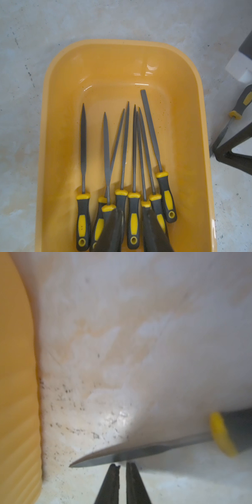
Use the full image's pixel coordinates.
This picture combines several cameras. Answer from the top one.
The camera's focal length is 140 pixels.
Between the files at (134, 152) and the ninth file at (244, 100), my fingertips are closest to the files.
